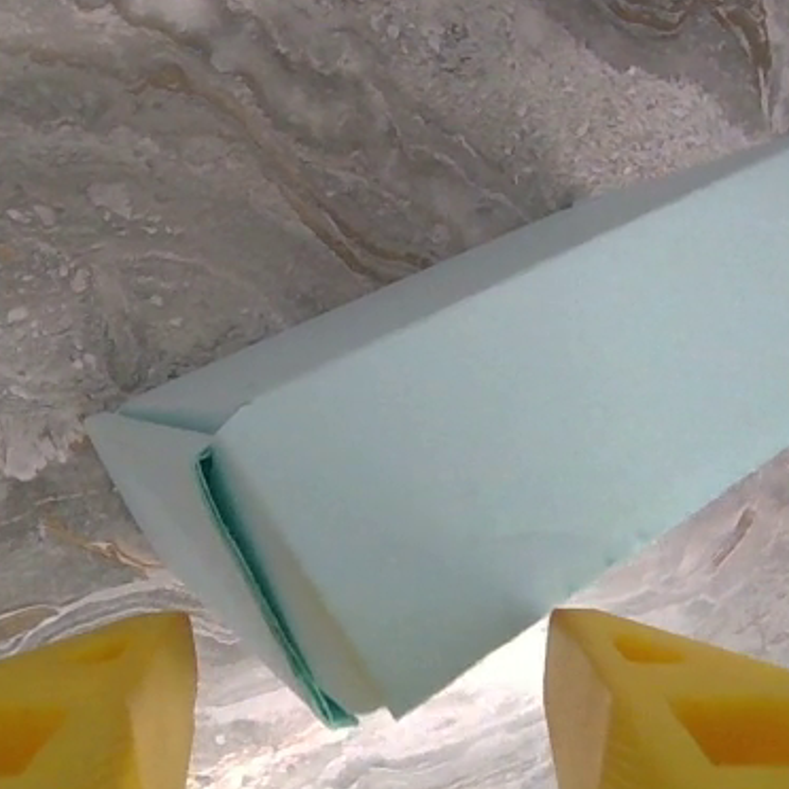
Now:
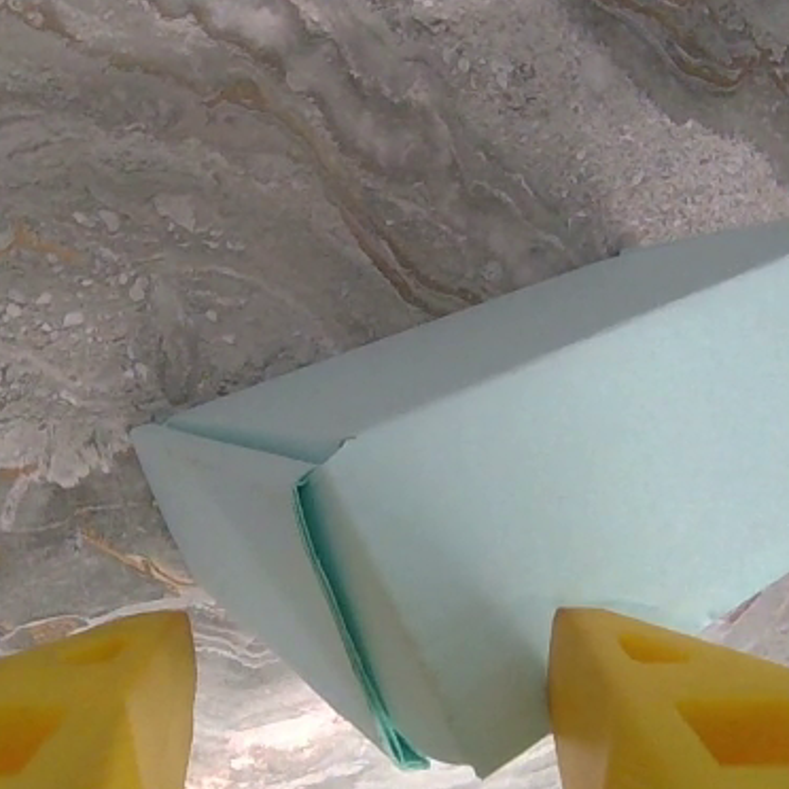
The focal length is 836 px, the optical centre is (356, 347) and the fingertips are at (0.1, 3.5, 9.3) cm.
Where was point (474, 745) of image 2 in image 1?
[391, 689]
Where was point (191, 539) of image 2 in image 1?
[147, 521]
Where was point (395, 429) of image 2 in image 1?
[295, 390]
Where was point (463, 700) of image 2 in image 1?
[375, 645]
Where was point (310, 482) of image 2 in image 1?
[213, 453]
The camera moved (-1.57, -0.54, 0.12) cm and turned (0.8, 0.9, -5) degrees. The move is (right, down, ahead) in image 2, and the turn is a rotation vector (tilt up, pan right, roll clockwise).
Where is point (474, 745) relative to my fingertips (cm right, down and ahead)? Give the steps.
Match in image 1: (391, 689)
Lens distortion: small
Without the rotation = (391, 689) rotated by (-0.8, -0.9, 5) degrees = (347, 704)
Parallax in x = 347 - 474 = -127 px
Pixels from centre = 347 - 356 = -9 px
Depth = (focal length × move right - pixels from centre × move ahead) / parallax = (836 × (-1.57) - (-9) × 0.12) / (-127) = (-1312.52 - (-1.08)) / (-127) = -1311.44 / (-127) = 10.3 cm
Right of the camera = (x - centre x) × depth / focal length = (474 - 356) × 10.3 / 836 = 1.5 cm
Down from the camera = (y - centre y) × depth / focal length = (745 - 347) × 10.3 / 836 = 4.9 cm
Offset = (right, down, depth) - fingertips = (1.5, 4.9, 10.3) - (0.1, 3.5, 9.3) = (1.4, 1.4, 1.0) cm
Between the fingers? maybe
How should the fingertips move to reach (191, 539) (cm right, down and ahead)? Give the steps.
Match in image 1: (147, 521)
Lens distortion: small
Without the rotation = (147, 521) rotated by (-0.8, -0.9, 5) degrees = (117, 514)
Parallax in x = 117 - 191 = -74 px
Pixels from centre = 117 - 356 = -239 px
Depth = (focal length × move right - pixels from centre × move ahead) / parallax = (836 × (-1.57) - (-239) × 0.12) / (-74) = (-1312.52 - (-28.68)) / (-74) = -1283.84 / (-74) = 17.3 cm
Right of the camera = (x - centre x) × depth / focal length = (191 - 356) × 17.3 / 836 = -3.4 cm
Down from the camera = (y - centre y) × depth / focal length = (539 - 347) × 17.3 / 836 = 4.0 cm
Offset = (right, down, depth) - fingertips = (-3.4, 4.0, 17.3) - (0.1, 3.5, 9.3) = (-3.5, 0.5, 8.0) cm
Between the fingers? no
